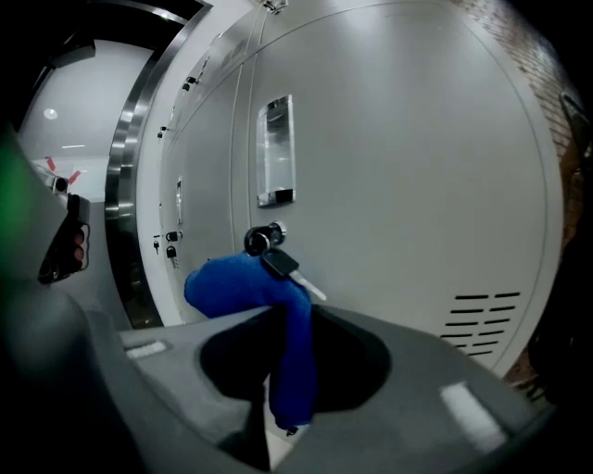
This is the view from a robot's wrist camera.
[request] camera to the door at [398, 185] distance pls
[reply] approx. 0.074 m
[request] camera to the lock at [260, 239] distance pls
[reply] approx. 0.113 m
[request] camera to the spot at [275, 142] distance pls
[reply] approx. 0.114 m
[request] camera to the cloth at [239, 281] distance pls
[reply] approx. 0.104 m
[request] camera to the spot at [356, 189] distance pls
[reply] approx. 0.088 m
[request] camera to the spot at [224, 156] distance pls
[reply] approx. 0.156 m
